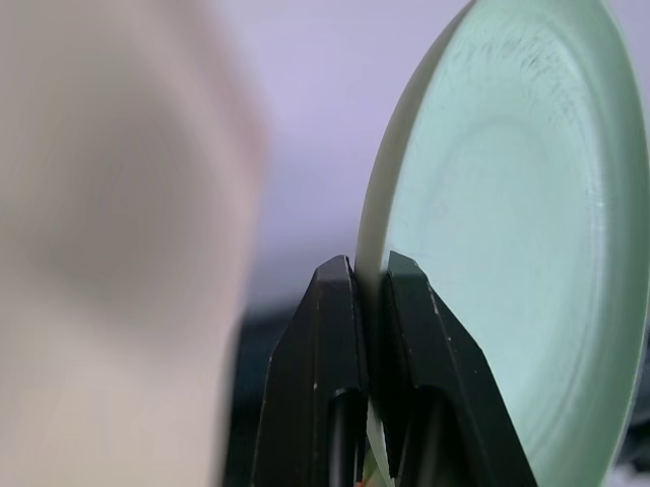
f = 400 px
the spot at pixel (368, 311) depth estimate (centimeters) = 8
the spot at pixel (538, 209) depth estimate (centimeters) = 16
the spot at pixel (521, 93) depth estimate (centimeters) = 14
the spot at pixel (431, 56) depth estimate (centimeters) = 9
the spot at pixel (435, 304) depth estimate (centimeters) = 7
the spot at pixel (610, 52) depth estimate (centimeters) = 16
